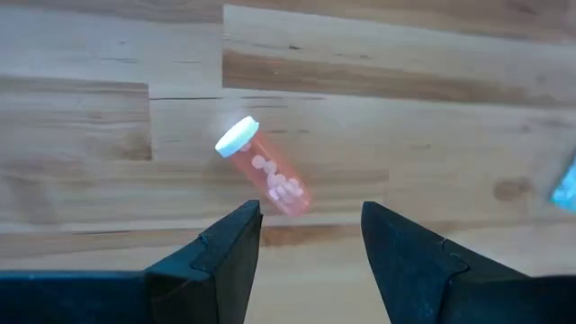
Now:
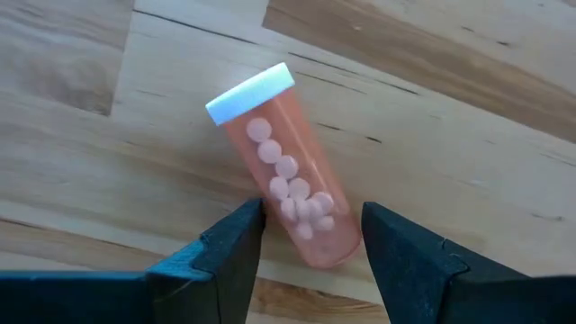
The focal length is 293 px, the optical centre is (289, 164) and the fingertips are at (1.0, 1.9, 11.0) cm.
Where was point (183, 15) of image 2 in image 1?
[177, 94]
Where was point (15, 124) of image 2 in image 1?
[102, 178]
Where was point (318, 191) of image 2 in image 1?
[289, 178]
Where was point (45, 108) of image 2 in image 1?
[116, 165]
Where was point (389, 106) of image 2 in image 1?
[308, 110]
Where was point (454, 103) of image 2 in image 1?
[345, 97]
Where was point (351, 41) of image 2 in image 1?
[275, 80]
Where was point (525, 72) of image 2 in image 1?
[382, 68]
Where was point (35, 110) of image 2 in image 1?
[111, 167]
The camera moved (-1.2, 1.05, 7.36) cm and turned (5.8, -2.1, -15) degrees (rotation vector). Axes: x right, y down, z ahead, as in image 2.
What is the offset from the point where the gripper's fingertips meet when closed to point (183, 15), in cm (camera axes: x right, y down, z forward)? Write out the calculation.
Match in image 1: (177, 94)
Lens distortion: small
With the camera's turn undone = (177, 94) rotated by (-5.8, 2.1, 15) degrees = (209, 101)
Shift in y = 101 - 15 = 86 px
Pixels from centre = 101 - 164 = -63 px
Depth = (focal length × move down - pixels from centre × move ahead) / shift = (293 × 1.05 - (-63) × 7.36) / 86 = (307.65 - (-463.68)) / 86 = 771.33 / 86 = 9.0 cm
Right of the camera = (x - centre x) × depth / focal length = (183 - 289) × 9.0 / 293 = -3.3 cm
Down from the camera = (y - centre y) × depth / focal length = (15 - 164) × 9.0 / 293 = -4.6 cm
Offset = (right, down, depth) - fingertips = (-3.3, -4.6, 9.0) - (1.0, 1.9, 11.0) = (-4.3, -6.5, -2.0) cm
Would closing now pinch that exact spot? no
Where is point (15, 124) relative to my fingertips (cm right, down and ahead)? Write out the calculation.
Match in image 1: (102, 178)
Lens distortion: small
With the camera's turn undone = (102, 178) rotated by (-5.8, 2.1, 15) degrees = (115, 160)
Shift in x = 115 - 15 = 100 px
Pixels from centre = 115 - 289 = -174 px
Depth = (focal length × move right - pixels from centre × move ahead) / shift = (293 × (-1.2) - (-174) × 7.36) / 100 = (-351.6 - (-1280.64)) / 100 = 929.04 / 100 = 9.3 cm
Right of the camera = (x - centre x) × depth / focal length = (15 - 289) × 9.3 / 293 = -8.7 cm
Down from the camera = (y - centre y) × depth / focal length = (124 - 164) × 9.3 / 293 = -1.3 cm
Offset = (right, down, depth) - fingertips = (-8.7, -1.3, 9.3) - (1.0, 1.9, 11.0) = (-9.7, -3.2, -1.7) cm
Would closing now pinch that exact spot? no
